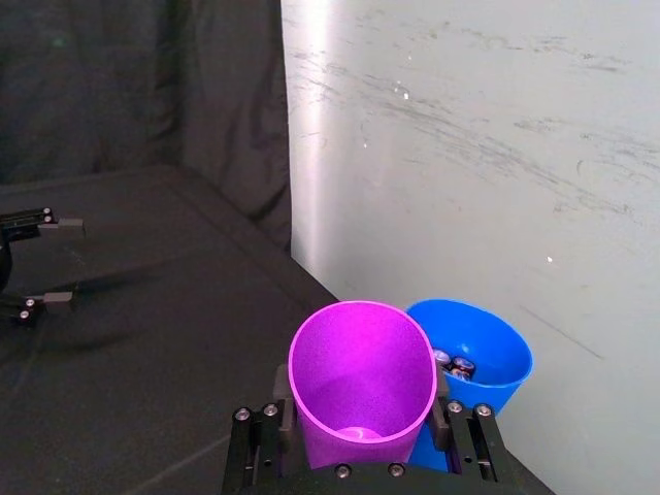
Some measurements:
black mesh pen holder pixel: Not in this picture
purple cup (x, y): (361, 374)
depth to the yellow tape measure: Not in frame
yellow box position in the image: Can't see any yellow box
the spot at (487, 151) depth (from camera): 0.590m
